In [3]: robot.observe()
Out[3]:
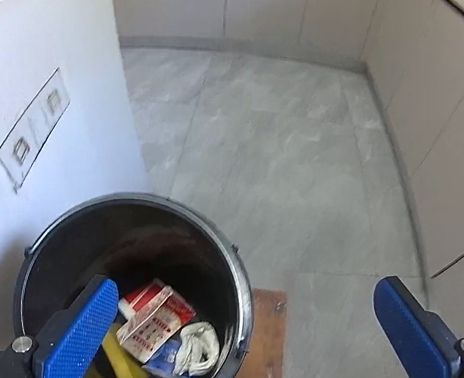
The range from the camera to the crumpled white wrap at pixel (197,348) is 360 mm.
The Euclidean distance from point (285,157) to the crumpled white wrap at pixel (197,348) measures 981 mm.
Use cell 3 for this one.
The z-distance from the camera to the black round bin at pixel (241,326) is 242 mm.
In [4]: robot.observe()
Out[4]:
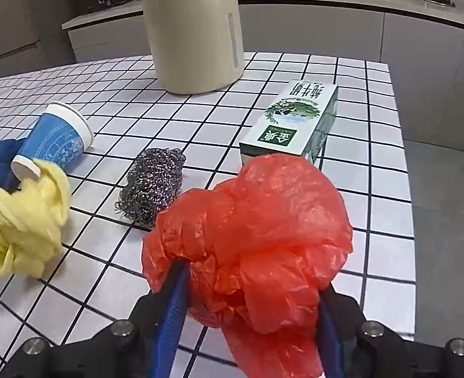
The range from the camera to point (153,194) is 212 mm.
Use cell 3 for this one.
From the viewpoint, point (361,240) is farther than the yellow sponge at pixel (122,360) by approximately 669 mm.
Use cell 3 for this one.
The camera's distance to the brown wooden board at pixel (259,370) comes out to 418 mm.
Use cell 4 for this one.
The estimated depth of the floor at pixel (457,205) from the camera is 1197 mm.
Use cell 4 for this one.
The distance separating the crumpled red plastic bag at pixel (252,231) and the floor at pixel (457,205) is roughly 1547 mm.
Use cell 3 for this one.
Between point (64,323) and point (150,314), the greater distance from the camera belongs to point (150,314).
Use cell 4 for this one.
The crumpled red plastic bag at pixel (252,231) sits 96 mm from the camera.
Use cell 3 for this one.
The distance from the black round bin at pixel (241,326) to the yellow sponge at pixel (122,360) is 239 mm.
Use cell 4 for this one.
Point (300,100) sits 276 mm from the camera.
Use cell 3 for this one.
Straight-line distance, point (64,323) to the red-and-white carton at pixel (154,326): 328 mm.
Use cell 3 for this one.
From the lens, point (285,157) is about 1243 mm away.
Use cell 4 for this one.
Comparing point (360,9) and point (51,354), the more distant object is point (360,9).
